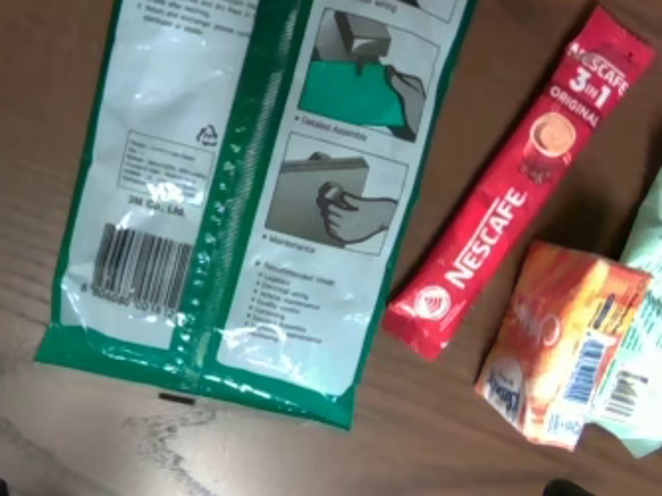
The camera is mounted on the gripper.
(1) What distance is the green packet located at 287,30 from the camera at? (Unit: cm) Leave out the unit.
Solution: 24.1
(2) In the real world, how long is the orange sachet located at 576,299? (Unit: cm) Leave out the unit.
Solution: 7.2
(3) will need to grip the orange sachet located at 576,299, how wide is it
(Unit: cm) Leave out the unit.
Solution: 4.6
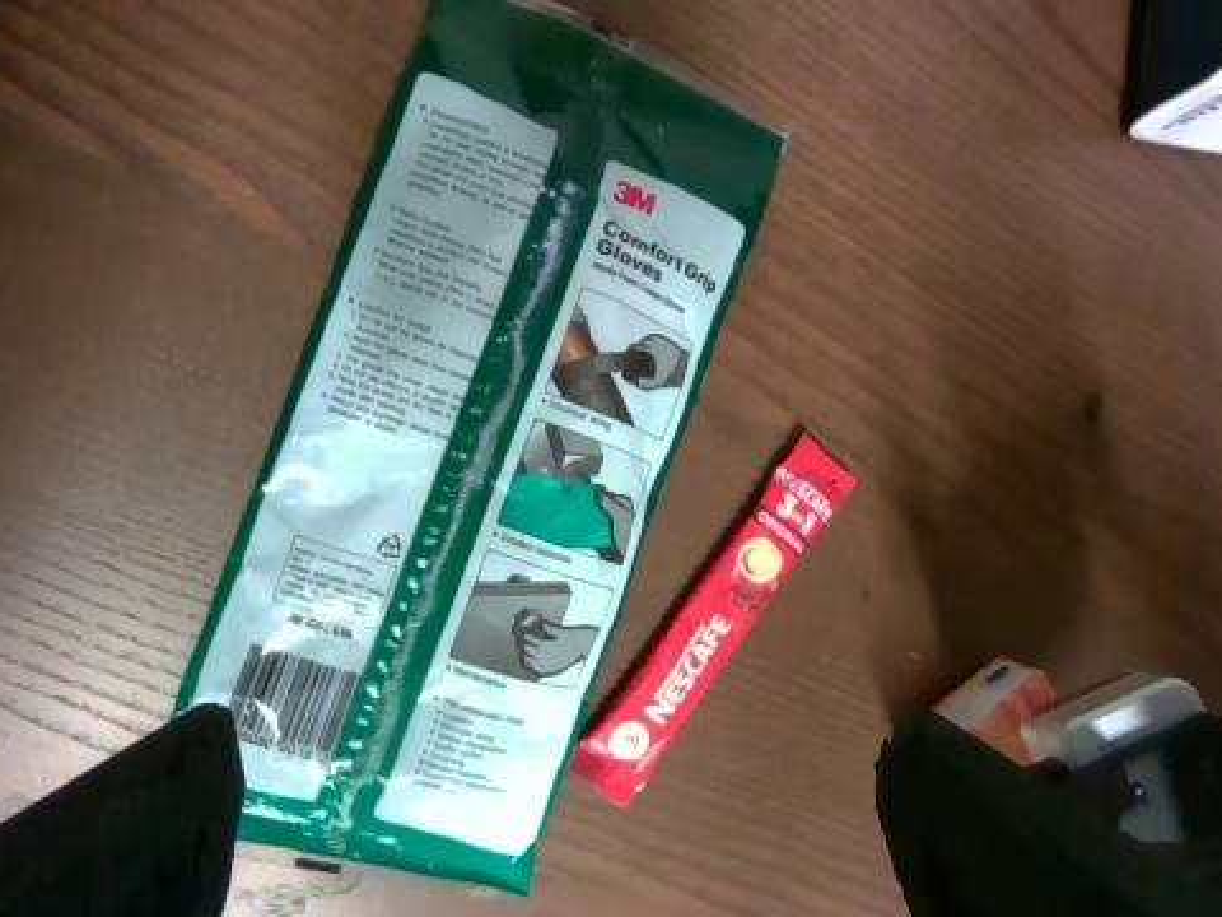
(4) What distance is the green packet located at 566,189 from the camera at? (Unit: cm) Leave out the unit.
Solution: 28.3
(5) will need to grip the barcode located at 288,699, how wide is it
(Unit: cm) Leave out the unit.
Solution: 3.5
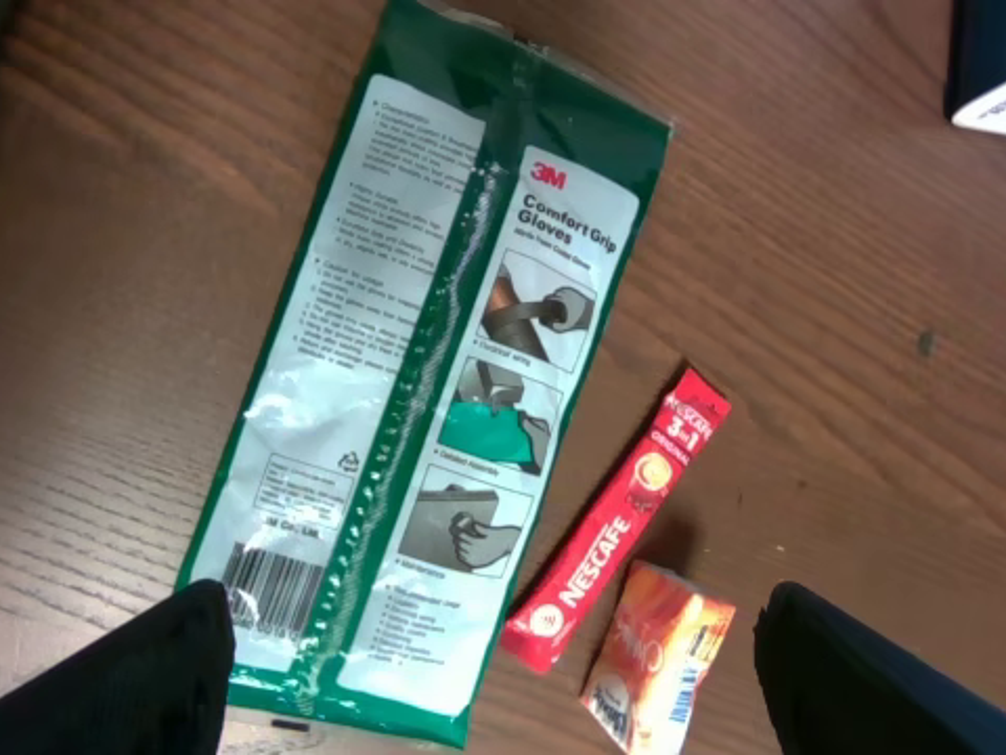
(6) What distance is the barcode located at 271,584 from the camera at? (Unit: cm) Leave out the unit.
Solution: 26.8
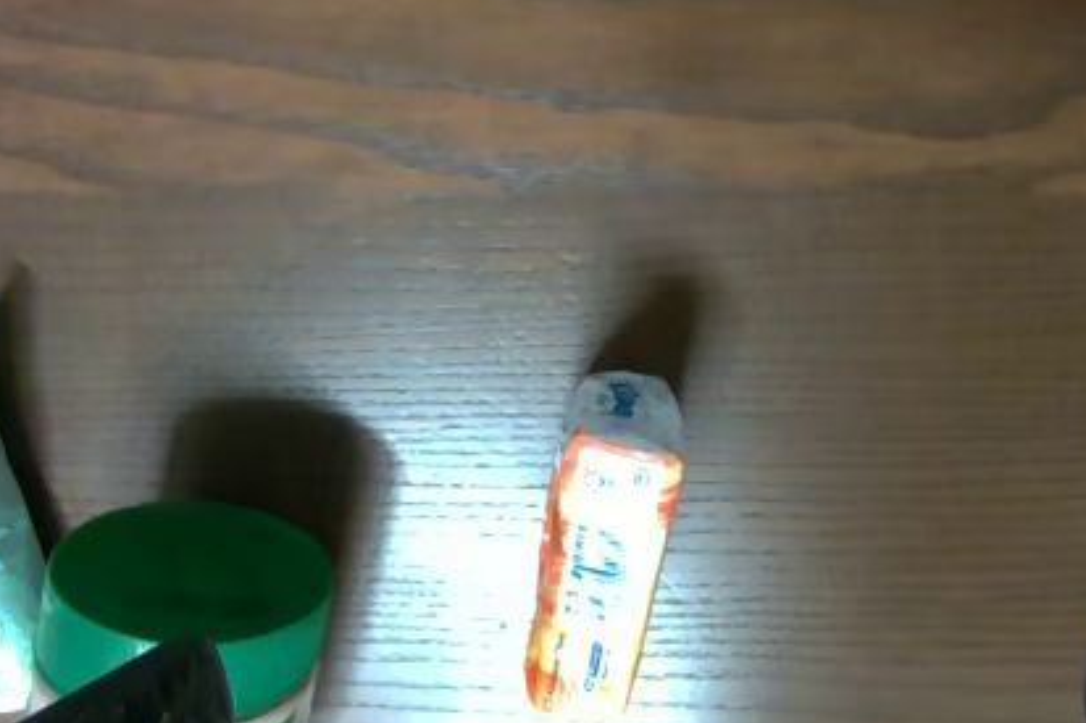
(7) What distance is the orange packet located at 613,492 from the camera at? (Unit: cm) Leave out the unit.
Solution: 18.7
